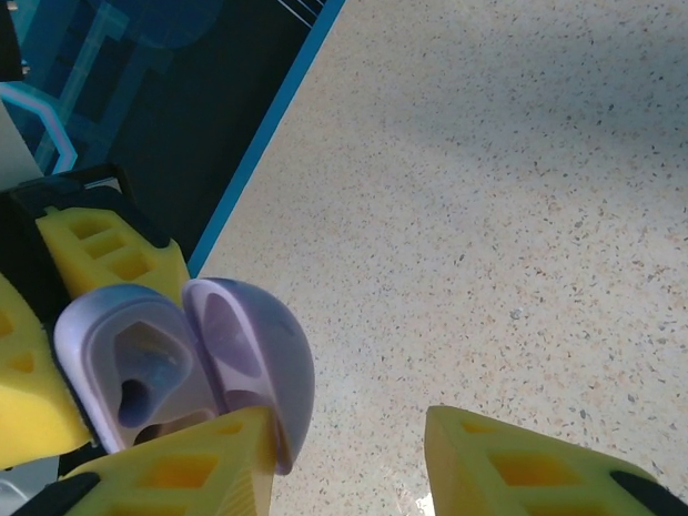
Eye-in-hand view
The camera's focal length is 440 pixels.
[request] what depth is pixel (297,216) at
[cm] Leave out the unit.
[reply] 51.8
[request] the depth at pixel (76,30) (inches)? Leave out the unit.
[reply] 20.8
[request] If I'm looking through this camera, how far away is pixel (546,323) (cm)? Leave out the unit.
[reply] 27.7
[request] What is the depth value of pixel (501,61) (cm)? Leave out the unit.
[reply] 37.2
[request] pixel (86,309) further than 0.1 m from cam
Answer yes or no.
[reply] no
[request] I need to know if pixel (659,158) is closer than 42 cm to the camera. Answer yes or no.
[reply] yes
